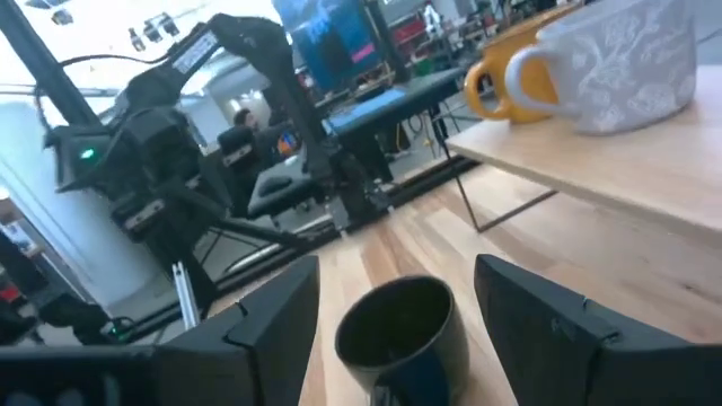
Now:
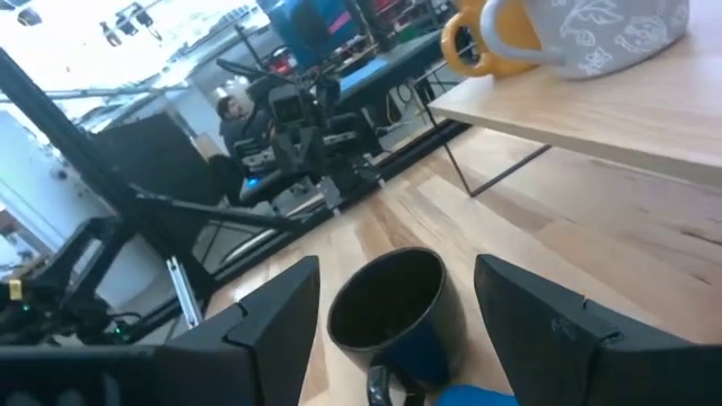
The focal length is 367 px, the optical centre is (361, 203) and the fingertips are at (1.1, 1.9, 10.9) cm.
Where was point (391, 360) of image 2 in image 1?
[394, 383]
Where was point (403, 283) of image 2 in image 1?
[409, 310]
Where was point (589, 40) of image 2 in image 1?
[604, 100]
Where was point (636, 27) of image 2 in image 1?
[648, 93]
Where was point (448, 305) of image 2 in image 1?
[452, 333]
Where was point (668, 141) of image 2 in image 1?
[669, 199]
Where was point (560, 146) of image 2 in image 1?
[566, 192]
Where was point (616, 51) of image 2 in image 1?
[628, 112]
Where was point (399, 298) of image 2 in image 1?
[404, 324]
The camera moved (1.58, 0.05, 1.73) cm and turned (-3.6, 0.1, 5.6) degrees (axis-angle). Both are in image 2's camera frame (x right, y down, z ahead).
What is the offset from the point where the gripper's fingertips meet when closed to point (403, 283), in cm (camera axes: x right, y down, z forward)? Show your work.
Match in image 1: (409, 310)
Lens distortion: small
Without the rotation = (409, 310) rotated by (3.6, -0.1, -5.6) degrees = (417, 280)
Disparity in x = 417 - 403 = 14 px
Pixels from centre = 417 - 361 = 56 px
Depth = (focal length * move right - pixels from centre * move ahead) / disparity = (367 * 1.58 - 56 * 1.73) / 14 = (579.86 - 96.88) / 14 = 482.98 / 14 = 34.5 cm
Right of the camera = (x - centre x) * depth / focal length = (403 - 361) * 34.5 / 367 = 3.9 cm
Down from the camera = (y - centre y) * depth / focal length = (283 - 203) * 34.5 / 367 = 7.5 cm
Offset = (right, down, depth) - fingertips = (3.9, 7.5, 34.5) - (1.1, 1.9, 10.9) = (2.8, 5.6, 23.6) cm
If I closed now, would that point be between the fingertips? no
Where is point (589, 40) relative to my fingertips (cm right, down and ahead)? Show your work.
Match in image 1: (604, 100)
Lens distortion: small, but the point shifts too little to triangulate reliably
Estimated depth: about 25.7 cm
Right of the camera: about 16.2 cm
Down from the camera: about -11.7 cm
Offset = (right, down, depth) - fingertips = (16.2, -11.7, 25.7) - (1.1, 1.9, 10.9) = (15.1, -13.6, 14.8) cm
If I closed now, would that point be between the fingertips? no
